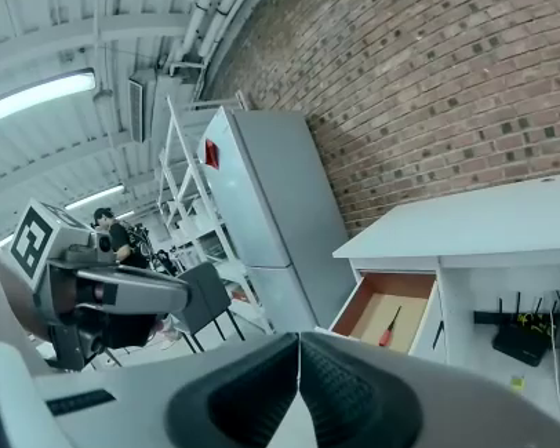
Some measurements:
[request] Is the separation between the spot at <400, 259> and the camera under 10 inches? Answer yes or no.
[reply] No.
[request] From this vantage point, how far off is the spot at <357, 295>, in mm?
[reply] 723 millimetres.
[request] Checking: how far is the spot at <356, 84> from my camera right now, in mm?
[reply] 976 millimetres.
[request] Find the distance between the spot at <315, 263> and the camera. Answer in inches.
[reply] 45.0 inches.
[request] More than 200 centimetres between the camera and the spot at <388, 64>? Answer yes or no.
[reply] No.
